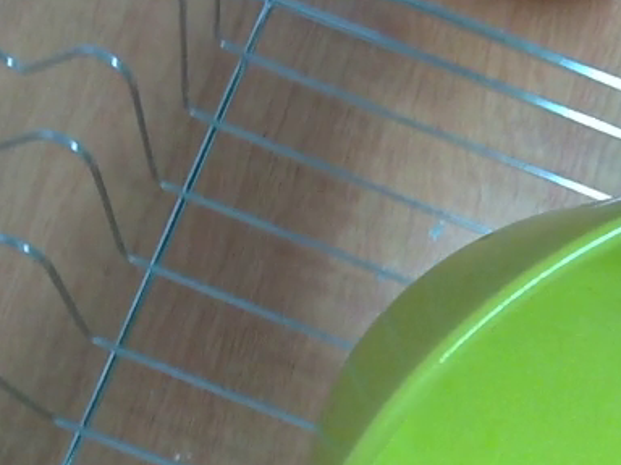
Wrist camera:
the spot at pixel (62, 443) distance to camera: 231 mm.
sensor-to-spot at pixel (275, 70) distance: 276 mm.
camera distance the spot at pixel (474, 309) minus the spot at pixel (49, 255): -183 mm.
